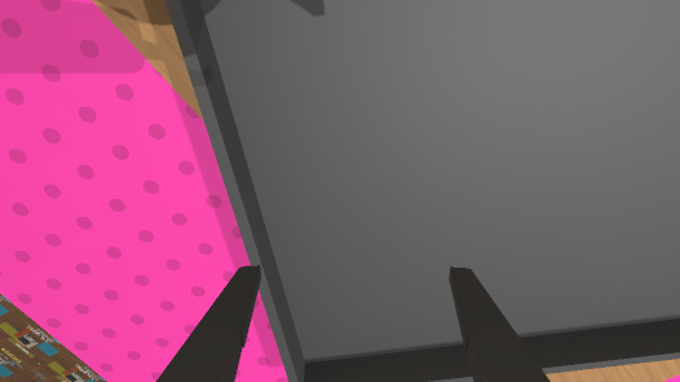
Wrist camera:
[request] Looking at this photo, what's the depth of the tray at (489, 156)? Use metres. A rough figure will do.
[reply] About 0.28 meters.
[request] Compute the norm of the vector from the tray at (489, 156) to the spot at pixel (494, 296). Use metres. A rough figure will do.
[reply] About 0.10 meters.
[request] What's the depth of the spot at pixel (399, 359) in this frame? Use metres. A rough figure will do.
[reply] About 0.35 meters.
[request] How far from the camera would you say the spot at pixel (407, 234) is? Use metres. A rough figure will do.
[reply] About 0.30 meters.
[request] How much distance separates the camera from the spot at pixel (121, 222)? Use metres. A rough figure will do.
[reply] About 0.31 meters.
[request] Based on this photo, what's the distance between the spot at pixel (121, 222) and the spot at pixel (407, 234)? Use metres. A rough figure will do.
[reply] About 0.17 meters.
